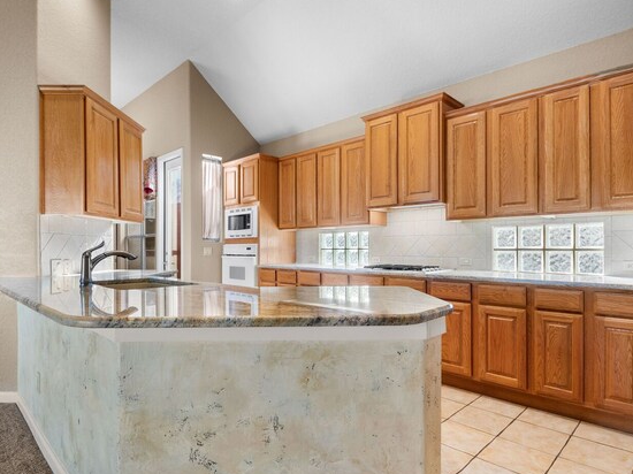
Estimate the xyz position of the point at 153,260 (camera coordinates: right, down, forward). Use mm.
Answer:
(-2461, 364, 6045)

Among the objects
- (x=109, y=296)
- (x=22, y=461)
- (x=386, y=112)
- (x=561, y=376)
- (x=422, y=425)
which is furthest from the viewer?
(x=386, y=112)

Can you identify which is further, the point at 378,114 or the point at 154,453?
the point at 378,114

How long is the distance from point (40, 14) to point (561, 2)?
378 cm

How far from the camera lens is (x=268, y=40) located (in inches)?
180

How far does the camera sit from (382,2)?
3578 millimetres

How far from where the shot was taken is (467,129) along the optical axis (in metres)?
3.38

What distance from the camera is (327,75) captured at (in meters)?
4.54

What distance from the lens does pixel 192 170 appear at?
5354 millimetres

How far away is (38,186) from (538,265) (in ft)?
12.7

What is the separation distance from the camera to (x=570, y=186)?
9.21 ft

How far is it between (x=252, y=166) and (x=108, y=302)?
4.00 m

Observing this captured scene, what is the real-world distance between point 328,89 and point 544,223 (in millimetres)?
2809

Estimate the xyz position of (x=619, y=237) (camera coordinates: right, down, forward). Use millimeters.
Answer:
(2214, 6, 2813)

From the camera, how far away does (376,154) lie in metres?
4.02

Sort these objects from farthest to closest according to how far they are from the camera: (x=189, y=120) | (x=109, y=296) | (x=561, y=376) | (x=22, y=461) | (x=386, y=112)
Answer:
(x=189, y=120)
(x=386, y=112)
(x=561, y=376)
(x=22, y=461)
(x=109, y=296)

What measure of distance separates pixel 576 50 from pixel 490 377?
266cm

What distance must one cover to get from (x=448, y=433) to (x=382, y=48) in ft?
11.3

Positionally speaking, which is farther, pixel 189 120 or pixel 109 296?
pixel 189 120

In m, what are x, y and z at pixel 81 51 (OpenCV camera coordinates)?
(-1.95, -1.54, 3.39)

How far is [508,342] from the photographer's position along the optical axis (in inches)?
109

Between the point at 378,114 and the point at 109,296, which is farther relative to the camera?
the point at 378,114

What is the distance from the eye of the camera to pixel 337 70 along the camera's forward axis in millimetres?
4433
